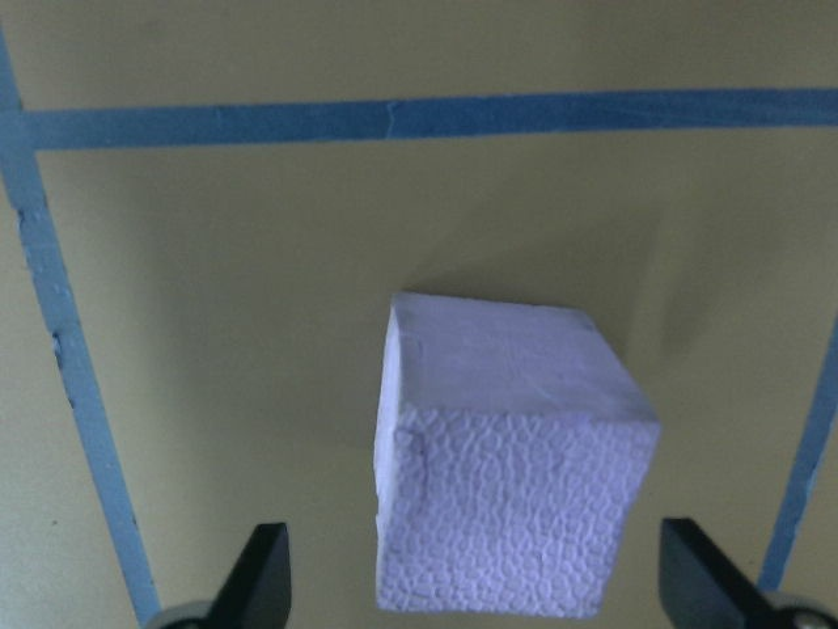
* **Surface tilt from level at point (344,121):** 0 degrees
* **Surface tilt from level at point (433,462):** 3 degrees
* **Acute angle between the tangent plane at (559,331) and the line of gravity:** 1 degree
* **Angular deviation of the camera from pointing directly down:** 25 degrees
